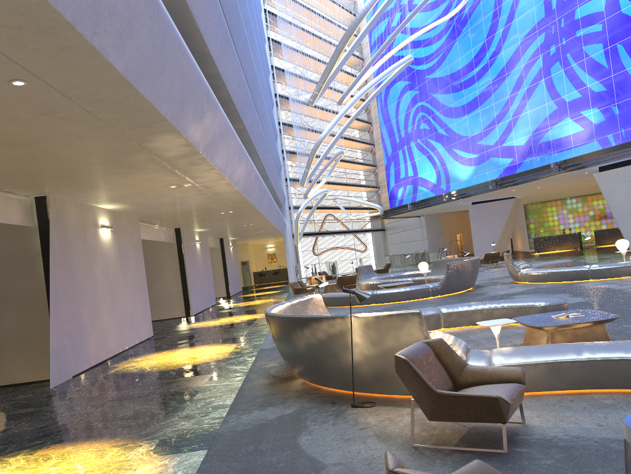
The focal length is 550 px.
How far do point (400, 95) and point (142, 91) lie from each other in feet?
132

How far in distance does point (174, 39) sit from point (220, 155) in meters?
4.07

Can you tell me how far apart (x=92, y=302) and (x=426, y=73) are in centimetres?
3340

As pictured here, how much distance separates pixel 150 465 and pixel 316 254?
6001 centimetres

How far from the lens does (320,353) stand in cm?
641

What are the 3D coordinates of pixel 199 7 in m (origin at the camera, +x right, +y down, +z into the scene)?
(-2.01, -4.28, 9.45)

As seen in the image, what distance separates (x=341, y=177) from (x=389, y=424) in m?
54.3

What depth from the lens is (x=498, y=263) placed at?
3042 cm

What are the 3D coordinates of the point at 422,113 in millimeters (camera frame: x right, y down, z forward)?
(7884, -10441, 40272)

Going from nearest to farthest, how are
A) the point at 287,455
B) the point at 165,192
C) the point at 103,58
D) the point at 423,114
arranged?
1. the point at 103,58
2. the point at 287,455
3. the point at 165,192
4. the point at 423,114

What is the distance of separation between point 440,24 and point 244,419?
3652 centimetres

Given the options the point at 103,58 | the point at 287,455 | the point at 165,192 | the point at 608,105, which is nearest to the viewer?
the point at 103,58

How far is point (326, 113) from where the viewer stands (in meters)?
58.0

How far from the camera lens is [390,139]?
45413 millimetres

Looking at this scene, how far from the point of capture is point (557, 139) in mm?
28108

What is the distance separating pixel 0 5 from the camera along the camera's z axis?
133 inches

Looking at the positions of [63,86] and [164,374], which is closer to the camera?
[63,86]

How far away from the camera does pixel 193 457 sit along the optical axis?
16.4ft

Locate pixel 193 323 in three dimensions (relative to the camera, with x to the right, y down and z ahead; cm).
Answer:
(-399, 223, 1793)

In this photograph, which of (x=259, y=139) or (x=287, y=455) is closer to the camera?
(x=287, y=455)

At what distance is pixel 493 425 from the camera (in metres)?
4.79

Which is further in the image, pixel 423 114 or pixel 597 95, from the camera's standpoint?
pixel 423 114

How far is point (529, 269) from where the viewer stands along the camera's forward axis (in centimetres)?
1726
